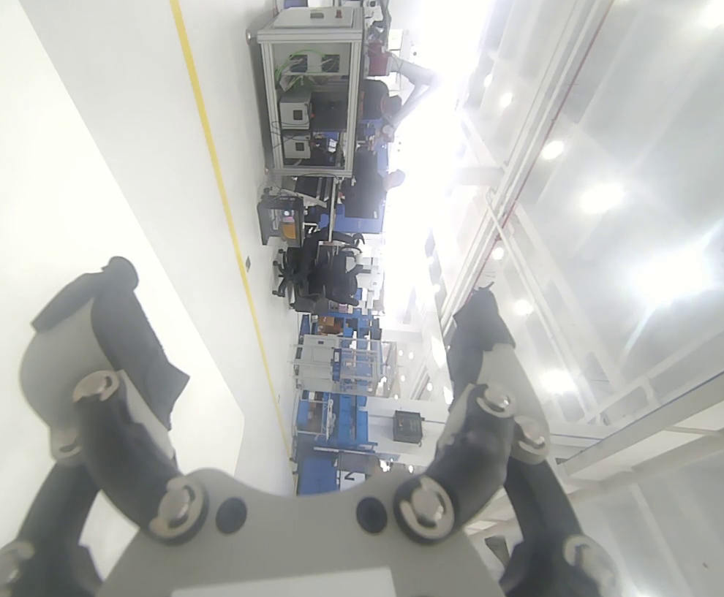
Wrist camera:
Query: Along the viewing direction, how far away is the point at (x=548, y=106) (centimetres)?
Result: 525.7 cm.
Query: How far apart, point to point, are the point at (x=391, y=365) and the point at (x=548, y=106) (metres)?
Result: Roughly 5.300 m.
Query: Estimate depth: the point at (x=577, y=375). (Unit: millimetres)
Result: Somewhere near 5511 mm.
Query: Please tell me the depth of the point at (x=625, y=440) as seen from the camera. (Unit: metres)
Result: About 4.853 m.
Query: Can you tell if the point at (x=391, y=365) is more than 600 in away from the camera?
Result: No
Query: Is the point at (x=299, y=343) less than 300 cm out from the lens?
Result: No
